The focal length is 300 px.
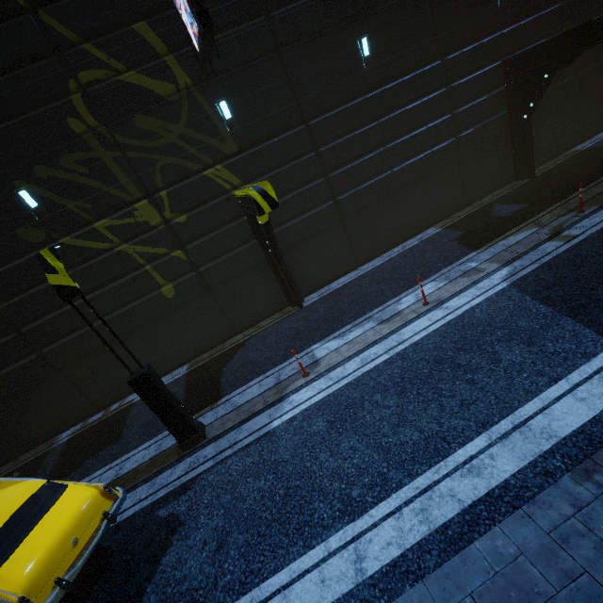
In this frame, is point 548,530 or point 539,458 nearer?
point 548,530

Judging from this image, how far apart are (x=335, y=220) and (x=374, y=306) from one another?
4.18 m

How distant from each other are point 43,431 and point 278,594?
11.7 meters

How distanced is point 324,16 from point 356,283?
8.96 metres

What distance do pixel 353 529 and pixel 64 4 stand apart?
45.5 feet

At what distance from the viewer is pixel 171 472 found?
24.4ft

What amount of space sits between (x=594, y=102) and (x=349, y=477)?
20.4 meters

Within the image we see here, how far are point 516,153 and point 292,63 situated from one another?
415 inches

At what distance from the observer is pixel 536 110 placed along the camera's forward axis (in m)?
13.4

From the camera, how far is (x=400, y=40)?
36.0ft

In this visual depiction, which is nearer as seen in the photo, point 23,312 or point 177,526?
point 177,526

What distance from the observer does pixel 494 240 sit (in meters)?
10.4

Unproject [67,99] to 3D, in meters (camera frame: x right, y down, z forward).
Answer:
(-6.68, -5.77, 8.60)

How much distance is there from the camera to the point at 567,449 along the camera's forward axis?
450cm

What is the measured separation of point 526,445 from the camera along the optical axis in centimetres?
477

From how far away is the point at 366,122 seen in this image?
11.4 metres

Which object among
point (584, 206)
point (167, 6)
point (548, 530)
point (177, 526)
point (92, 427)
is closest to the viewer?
point (548, 530)

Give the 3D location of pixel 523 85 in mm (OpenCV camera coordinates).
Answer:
(8757, -8533, 11898)

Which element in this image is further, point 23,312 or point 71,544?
point 23,312

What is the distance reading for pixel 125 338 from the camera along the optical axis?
444 inches

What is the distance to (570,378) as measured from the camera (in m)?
5.37

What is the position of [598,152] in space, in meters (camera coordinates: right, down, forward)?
(12.91, -6.49, 13.09)

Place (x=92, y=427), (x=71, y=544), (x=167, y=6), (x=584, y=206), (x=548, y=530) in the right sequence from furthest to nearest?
(x=92, y=427), (x=584, y=206), (x=167, y=6), (x=71, y=544), (x=548, y=530)
